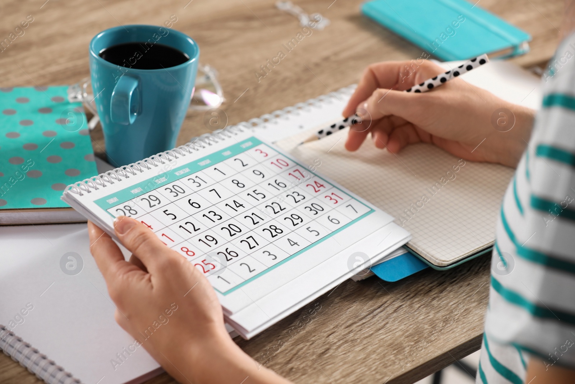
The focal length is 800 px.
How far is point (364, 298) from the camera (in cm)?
51.7
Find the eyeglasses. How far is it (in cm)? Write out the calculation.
Position in the image: (197, 103)
Edge pixels: (68, 99), (221, 89)
Apparent size = sqrt((221 - 68)^2 + (99 - 89)^2) = 153 px
Actual size ≈ 12.9 cm
Distance = focal length * actual size / apparent size = 800 * 12.9 / 153 = 67.5 cm
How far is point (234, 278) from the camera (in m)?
0.492
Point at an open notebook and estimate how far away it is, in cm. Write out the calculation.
Position in the image: (428, 178)
Edge pixels: (304, 162), (511, 169)
Apparent size = sqrt((511 - 304)^2 + (169 - 162)^2) = 207 px
Actual size ≈ 15.3 cm
Distance = focal length * actual size / apparent size = 800 * 15.3 / 207 = 59.1 cm
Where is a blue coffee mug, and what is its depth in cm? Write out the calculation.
Position in the image: (141, 93)
Edge pixels: (132, 162), (149, 26)
Apparent size = sqrt((149 - 132)^2 + (162 - 26)^2) = 137 px
Actual size ≈ 9.8 cm
Distance = focal length * actual size / apparent size = 800 * 9.8 / 137 = 57.2 cm
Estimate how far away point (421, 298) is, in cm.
52.0
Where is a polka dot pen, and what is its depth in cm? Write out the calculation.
Position in the image: (413, 89)
Edge pixels: (299, 144), (487, 57)
Apparent size = sqrt((487 - 299)^2 + (144 - 57)^2) = 207 px
Actual size ≈ 15.8 cm
Distance = focal length * actual size / apparent size = 800 * 15.8 / 207 = 61.1 cm
